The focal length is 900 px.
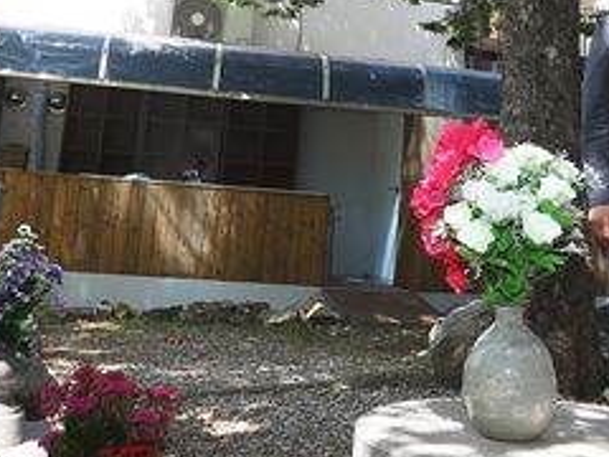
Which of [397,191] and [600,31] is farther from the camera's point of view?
[397,191]

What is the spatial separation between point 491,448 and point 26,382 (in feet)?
11.6

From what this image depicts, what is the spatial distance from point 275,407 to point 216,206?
6.59 m

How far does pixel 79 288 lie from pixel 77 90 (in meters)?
4.21

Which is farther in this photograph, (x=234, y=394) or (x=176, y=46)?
(x=176, y=46)

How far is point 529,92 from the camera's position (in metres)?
5.89

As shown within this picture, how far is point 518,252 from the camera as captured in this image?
262 centimetres

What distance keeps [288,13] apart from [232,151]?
147 inches

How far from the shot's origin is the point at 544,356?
260cm

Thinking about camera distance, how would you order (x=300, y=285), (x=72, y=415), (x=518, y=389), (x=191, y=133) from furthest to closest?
1. (x=191, y=133)
2. (x=300, y=285)
3. (x=72, y=415)
4. (x=518, y=389)

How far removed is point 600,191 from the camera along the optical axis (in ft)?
11.9

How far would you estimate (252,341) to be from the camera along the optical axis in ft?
33.8

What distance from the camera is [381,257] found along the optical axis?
1582 centimetres

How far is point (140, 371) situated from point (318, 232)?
5.45 meters

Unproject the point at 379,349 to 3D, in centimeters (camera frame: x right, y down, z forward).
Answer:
(80, 124, 978)

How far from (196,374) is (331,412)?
6.88 ft

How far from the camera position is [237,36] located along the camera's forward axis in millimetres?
15506

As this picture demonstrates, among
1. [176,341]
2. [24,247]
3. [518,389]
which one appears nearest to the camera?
[518,389]

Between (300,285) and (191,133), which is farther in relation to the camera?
(191,133)

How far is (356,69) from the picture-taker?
45.1ft

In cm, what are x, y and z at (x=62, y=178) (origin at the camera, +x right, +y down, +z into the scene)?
(-329, -70, 1239)

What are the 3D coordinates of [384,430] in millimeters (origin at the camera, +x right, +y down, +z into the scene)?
(229, 559, 2654)

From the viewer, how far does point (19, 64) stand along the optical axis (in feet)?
40.8
